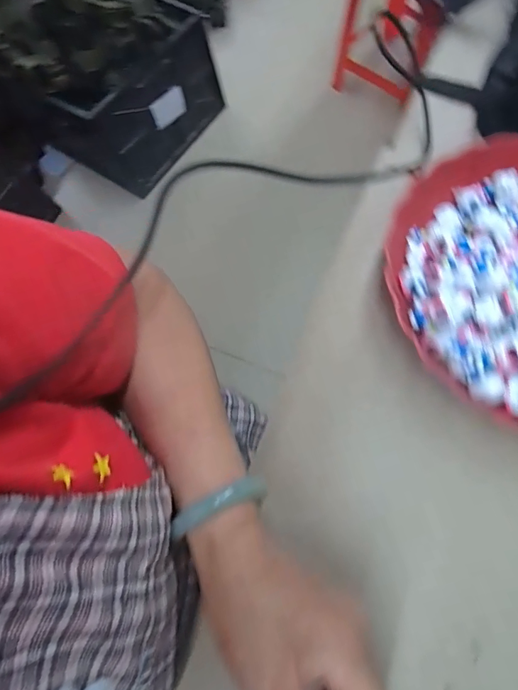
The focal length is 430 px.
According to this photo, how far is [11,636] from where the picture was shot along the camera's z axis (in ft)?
0.709

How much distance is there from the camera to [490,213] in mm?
323

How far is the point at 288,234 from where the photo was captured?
3.998ft

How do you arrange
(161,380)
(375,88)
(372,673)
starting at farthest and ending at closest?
(375,88), (161,380), (372,673)

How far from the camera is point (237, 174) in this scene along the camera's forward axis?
1243 millimetres

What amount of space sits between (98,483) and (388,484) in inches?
7.90

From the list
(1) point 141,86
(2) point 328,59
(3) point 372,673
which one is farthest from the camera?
(2) point 328,59

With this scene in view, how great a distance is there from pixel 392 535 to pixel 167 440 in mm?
168

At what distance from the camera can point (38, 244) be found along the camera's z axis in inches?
9.43

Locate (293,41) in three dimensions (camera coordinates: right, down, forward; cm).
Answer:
(13.8, -122.4, 150.9)

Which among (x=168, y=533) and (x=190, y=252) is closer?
(x=168, y=533)

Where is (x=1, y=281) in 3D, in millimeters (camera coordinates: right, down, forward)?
(-114, -33, 208)

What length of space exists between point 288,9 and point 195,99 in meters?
0.750

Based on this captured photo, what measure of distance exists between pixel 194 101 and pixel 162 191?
0.284m

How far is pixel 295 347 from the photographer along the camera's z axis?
0.360 metres

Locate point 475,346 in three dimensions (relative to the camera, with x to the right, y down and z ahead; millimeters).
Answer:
(156, -2, 294)

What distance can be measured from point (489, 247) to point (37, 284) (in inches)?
12.11

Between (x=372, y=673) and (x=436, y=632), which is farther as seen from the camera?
(x=436, y=632)

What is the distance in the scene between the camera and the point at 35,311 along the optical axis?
8.62 inches

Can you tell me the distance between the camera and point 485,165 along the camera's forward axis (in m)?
0.339

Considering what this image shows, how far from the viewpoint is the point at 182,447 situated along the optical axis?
30.7 centimetres

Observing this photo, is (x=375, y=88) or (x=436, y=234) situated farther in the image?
(x=375, y=88)

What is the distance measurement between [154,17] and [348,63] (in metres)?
0.605
